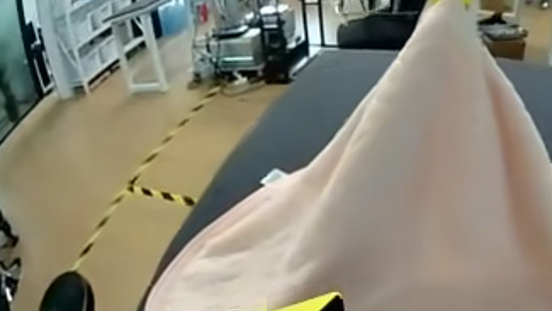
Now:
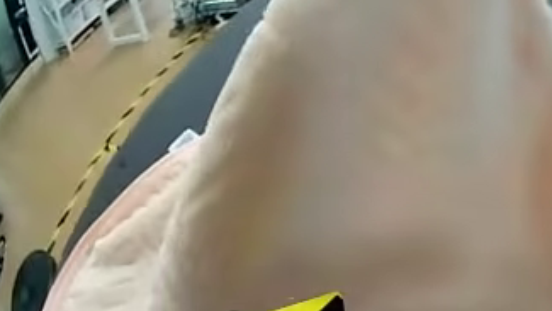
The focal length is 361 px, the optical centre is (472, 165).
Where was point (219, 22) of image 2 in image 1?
[238, 79]
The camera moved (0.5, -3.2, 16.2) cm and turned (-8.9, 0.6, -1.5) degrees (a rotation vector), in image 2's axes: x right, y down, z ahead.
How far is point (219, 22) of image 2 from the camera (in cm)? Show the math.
Match in image 1: (238, 79)
Lens distortion: too large to triangulate
Estimated depth ≈ 185.1 cm
